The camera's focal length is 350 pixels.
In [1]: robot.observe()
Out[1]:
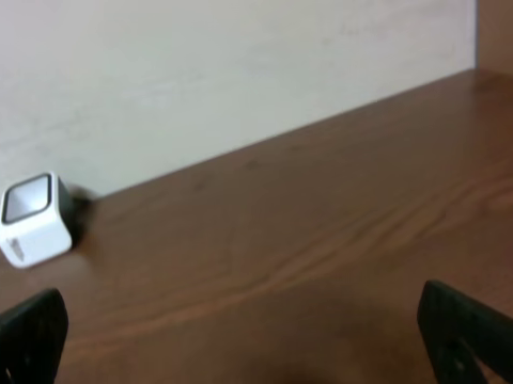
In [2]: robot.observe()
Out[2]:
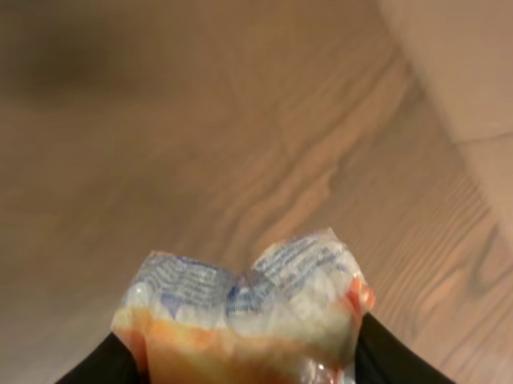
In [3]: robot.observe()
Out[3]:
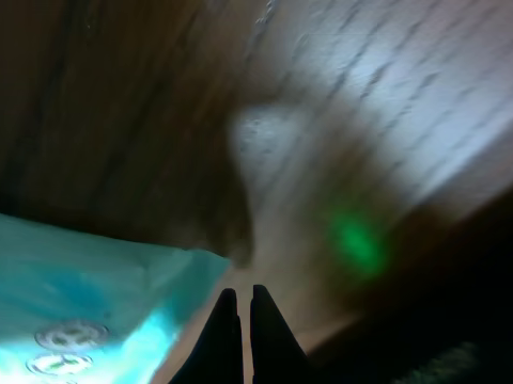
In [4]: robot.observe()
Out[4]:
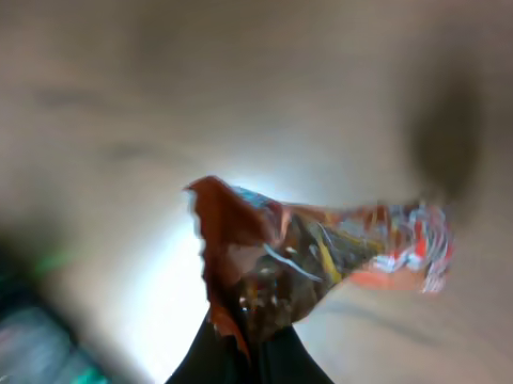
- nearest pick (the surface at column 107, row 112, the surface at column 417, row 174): surface at column 417, row 174
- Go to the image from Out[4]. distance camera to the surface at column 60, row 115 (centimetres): 31.6
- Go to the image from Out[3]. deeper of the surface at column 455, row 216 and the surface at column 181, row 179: surface at column 455, row 216
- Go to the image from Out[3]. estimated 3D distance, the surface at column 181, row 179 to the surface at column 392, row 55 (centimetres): 5.2
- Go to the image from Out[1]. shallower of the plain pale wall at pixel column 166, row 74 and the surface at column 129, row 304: surface at column 129, row 304
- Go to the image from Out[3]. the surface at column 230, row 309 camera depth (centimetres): 7.9
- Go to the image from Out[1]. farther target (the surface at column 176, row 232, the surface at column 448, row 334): surface at column 176, row 232
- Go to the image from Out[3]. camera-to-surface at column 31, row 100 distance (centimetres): 6.3
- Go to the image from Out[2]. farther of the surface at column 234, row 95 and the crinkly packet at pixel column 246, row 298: surface at column 234, row 95
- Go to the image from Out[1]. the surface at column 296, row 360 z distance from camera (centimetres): 26.0
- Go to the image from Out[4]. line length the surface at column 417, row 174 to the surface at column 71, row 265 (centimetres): 31.5
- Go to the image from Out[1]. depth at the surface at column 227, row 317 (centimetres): 30.8
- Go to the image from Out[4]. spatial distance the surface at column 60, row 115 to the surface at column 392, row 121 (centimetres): 28.9
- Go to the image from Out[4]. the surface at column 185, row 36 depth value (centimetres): 27.4
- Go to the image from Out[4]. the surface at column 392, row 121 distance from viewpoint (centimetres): 24.0
